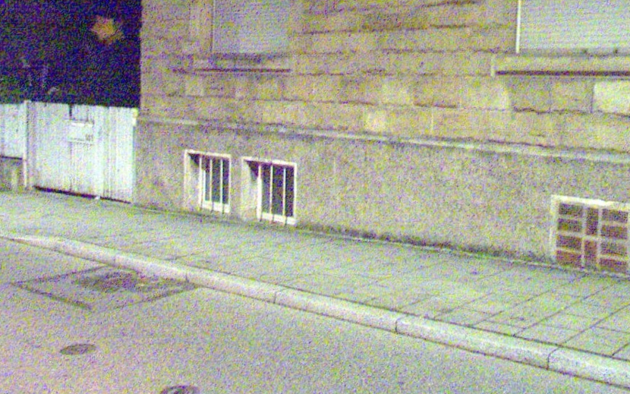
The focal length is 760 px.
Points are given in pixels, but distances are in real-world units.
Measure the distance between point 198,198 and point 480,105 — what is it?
4735mm

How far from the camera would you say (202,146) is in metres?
10.0

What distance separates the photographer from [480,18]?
22.8 ft

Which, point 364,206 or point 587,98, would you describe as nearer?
point 587,98

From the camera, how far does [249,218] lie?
9584mm

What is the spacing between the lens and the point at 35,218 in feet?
35.3

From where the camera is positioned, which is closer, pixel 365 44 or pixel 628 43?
pixel 628 43

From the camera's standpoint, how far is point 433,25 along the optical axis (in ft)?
24.0

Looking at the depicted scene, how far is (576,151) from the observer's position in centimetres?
637

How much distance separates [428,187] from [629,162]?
2038mm

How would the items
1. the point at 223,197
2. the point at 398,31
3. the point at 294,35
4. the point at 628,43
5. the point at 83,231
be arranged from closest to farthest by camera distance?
the point at 628,43, the point at 398,31, the point at 294,35, the point at 83,231, the point at 223,197

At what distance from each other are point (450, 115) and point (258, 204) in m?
3.24

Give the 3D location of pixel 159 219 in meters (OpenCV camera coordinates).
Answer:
(-2.00, 0.27, 10.09)

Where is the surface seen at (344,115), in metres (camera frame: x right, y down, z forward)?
(0.33, -0.87, 8.28)

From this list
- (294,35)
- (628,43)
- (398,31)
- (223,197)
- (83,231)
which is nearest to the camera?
(628,43)

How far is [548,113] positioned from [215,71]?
4759 mm

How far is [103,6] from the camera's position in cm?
2395

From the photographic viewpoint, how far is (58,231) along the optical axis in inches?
365

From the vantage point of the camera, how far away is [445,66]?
288 inches

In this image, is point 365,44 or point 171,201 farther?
point 171,201

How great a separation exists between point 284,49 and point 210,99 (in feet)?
4.36

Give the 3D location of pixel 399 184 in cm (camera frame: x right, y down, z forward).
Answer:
(87, -12, 773)

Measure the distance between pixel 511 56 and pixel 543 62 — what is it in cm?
31
